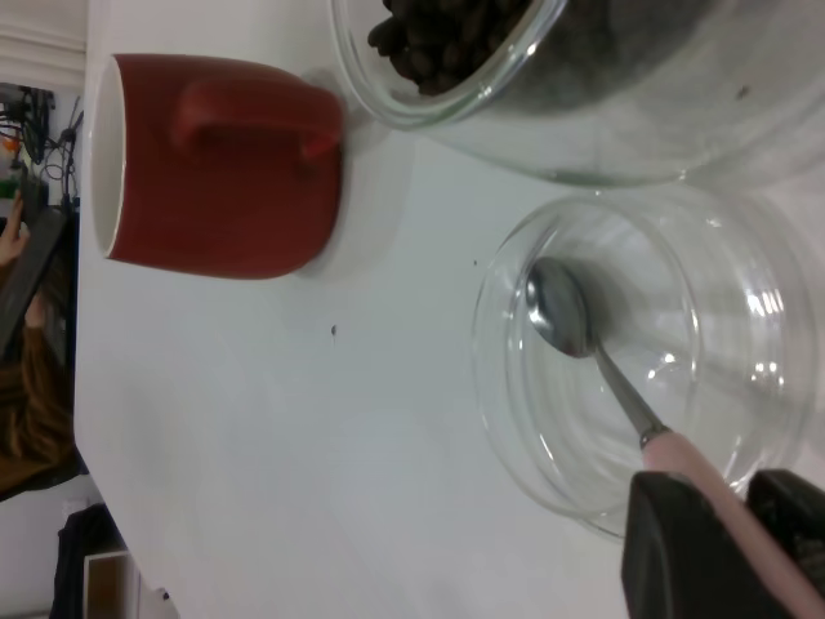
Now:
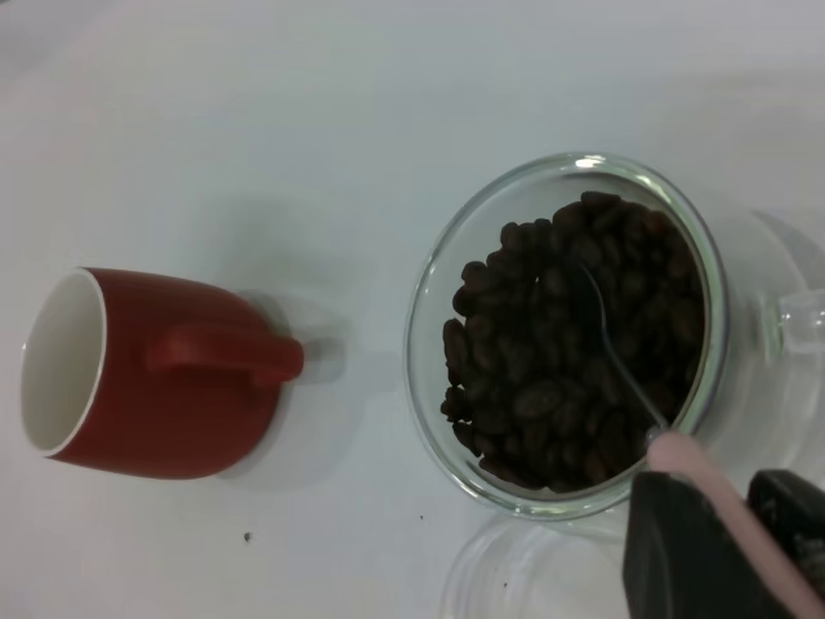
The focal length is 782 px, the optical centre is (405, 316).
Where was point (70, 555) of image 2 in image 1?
[214, 386]
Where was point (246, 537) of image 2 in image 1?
[333, 331]
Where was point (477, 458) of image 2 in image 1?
[417, 86]
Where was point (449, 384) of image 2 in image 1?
[387, 11]
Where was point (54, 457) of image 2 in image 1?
[112, 257]
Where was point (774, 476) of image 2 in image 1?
on the gripper
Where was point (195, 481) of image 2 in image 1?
[290, 288]
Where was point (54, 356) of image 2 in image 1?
[113, 164]
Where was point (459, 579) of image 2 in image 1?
[519, 319]
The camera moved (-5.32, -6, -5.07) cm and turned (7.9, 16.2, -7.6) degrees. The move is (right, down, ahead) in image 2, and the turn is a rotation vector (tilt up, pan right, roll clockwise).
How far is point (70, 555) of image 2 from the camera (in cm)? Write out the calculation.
In image 1: (214, 386)
Lens distortion: small
Without the rotation = (214, 386) rotated by (-7.9, -16.2, 7.6) degrees = (-69, 467)
Disparity in x = -69 - 70 = -139 px
Pixels from centre = -69 - 405 = -474 px
Depth = (focal length · move right - pixels from centre · move ahead) / disparity = (782 · (-5.32) - (-474) · (-5.07)) / (-139) = (-4160.24 - 2403.18) / (-139) = -6563.42 / (-139) = 47.2 cm
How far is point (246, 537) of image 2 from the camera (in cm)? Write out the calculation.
In image 1: (333, 331)
Lens distortion: small
Without the rotation = (333, 331) rotated by (-7.9, -16.2, 7.6) degrees = (86, 419)
Disparity in x = 86 - 246 = -160 px
Pixels from centre = 86 - 405 = -319 px
Depth = (focal length · move right - pixels from centre · move ahead) / disparity = (782 · (-5.32) - (-319) · (-5.07)) / (-160) = (-4160.24 - 1617.33) / (-160) = -5777.57 / (-160) = 36.1 cm
